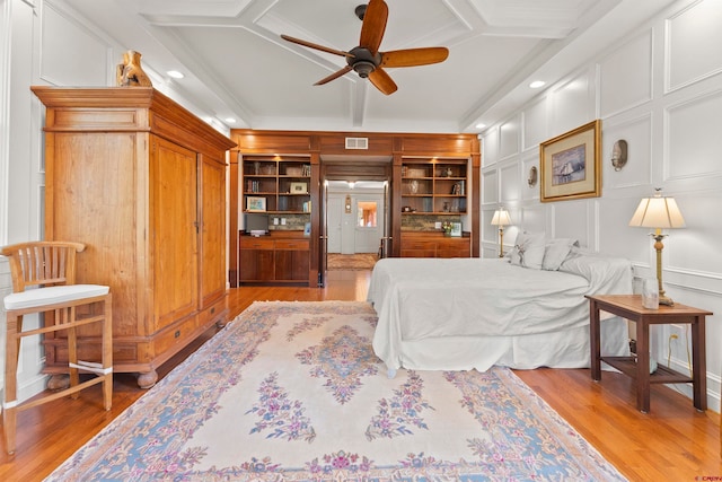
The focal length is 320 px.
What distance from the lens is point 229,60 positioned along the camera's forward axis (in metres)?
3.57

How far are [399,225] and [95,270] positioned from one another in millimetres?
4475

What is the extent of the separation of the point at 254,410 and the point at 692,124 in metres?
3.35

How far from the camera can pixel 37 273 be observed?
76.5 inches

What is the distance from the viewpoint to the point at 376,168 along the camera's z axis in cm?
661

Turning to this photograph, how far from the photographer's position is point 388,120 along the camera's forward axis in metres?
5.60

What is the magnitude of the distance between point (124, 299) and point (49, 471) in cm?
97

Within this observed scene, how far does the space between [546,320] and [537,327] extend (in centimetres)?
9

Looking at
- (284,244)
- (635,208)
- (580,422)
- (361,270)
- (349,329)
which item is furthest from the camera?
(361,270)

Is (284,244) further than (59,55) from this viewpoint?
Yes

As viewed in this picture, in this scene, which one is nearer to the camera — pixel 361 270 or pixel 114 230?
pixel 114 230

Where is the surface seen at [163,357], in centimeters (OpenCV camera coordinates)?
(-140, 82, 227)

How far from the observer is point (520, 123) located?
14.4 feet

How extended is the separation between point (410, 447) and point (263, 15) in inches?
128

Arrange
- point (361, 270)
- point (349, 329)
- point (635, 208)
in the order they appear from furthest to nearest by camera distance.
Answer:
point (361, 270), point (349, 329), point (635, 208)

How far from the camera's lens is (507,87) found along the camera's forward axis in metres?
3.93

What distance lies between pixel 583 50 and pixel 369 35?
2.08 meters

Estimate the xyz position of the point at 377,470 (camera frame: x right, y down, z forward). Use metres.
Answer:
(0.07, 1.02, 1.44)

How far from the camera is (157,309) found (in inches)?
88.7

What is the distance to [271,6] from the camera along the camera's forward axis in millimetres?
2527

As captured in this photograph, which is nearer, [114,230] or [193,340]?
[114,230]

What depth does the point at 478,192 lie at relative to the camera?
230 inches

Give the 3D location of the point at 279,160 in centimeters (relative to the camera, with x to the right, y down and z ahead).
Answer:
(-150, -147, 591)
